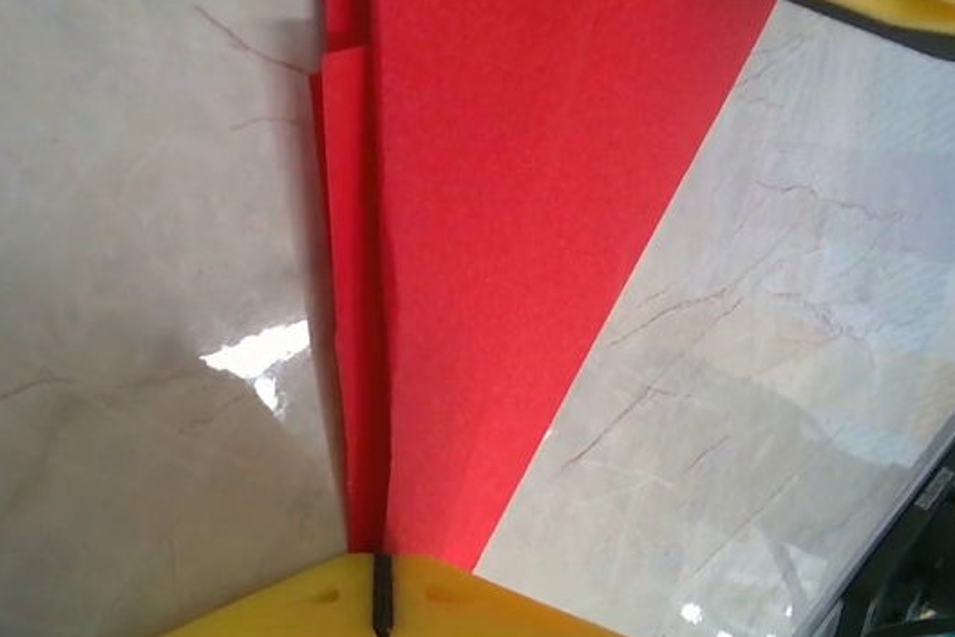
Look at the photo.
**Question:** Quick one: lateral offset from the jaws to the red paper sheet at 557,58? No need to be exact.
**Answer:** Roughly 2 cm to the right.

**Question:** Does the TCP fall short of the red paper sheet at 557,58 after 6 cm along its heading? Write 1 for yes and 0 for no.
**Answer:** 0

